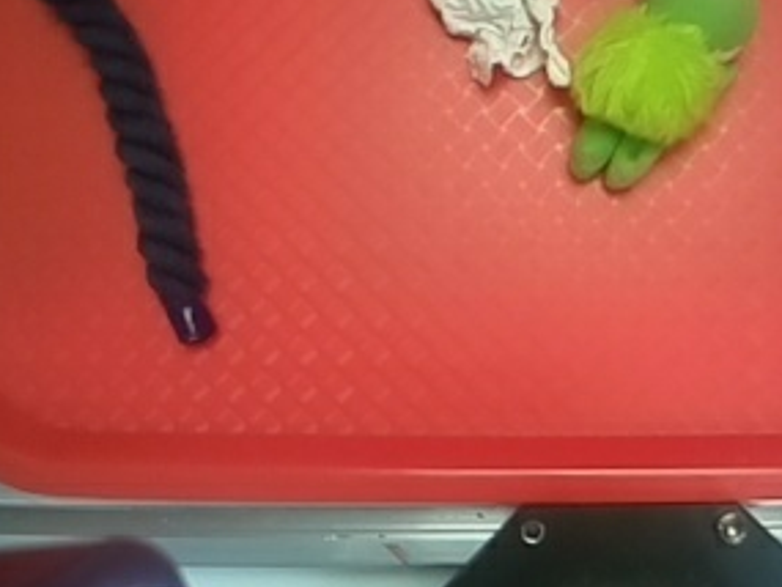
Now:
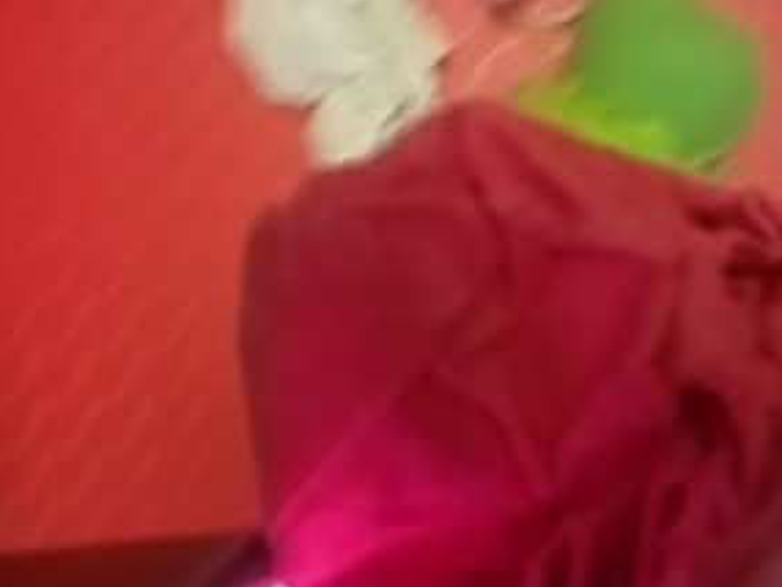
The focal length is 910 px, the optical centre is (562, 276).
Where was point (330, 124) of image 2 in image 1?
[485, 47]
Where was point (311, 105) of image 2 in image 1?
[474, 35]
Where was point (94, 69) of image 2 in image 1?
[332, 13]
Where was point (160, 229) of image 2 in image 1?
[369, 114]
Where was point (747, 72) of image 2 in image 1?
[749, 0]
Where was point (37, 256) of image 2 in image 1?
[285, 131]
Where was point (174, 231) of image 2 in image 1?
[378, 116]
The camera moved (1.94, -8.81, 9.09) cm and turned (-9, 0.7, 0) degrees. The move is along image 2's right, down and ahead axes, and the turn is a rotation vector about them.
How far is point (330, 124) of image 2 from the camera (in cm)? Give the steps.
Match in image 1: (485, 47)
Lens distortion: small
With the camera's turn undone = (485, 47) rotated by (9, -0.7, 0) degrees = (469, -113)
Disparity in y = -113 - 124 = -237 px
Pixels from centre = -113 - 276 = -389 px
Depth = (focal length · move down - pixels from centre · move ahead) / disparity = (910 · (-8.81) - (-389) · 9.09) / (-237) = (-8017.1 - (-3536.01)) / (-237) = -4481.09 / (-237) = 18.9 cm
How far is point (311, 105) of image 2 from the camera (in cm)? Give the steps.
Match in image 1: (474, 35)
Lens distortion: small
With the camera's turn undone = (474, 35) rotated by (9, -0.7, 0) degrees = (457, -126)
Disparity in y = -126 - 105 = -231 px
Pixels from centre = -126 - 276 = -402 px
Depth = (focal length · move down - pixels from centre · move ahead) / disparity = (910 · (-8.81) - (-402) · 9.09) / (-231) = (-8017.1 - (-3654.18)) / (-231) = -4362.92 / (-231) = 18.9 cm
